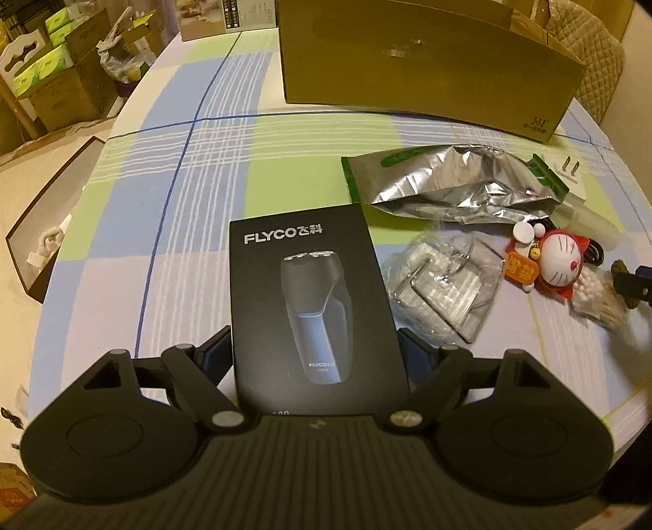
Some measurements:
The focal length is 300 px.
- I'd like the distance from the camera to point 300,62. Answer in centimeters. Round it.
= 26
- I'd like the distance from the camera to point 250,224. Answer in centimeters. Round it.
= 16
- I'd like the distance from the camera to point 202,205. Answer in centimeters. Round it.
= 24
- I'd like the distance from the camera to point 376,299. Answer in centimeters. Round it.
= 14
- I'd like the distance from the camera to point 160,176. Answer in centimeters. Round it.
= 26
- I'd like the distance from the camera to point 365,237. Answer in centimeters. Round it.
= 15
